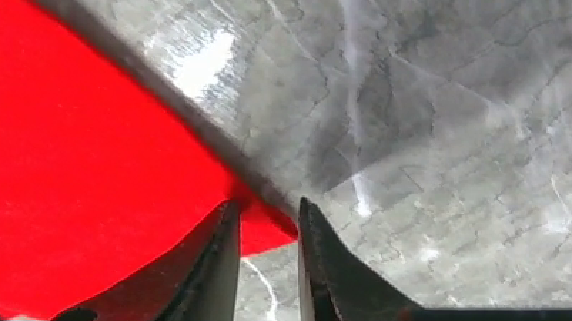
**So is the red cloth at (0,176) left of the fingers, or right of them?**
Left

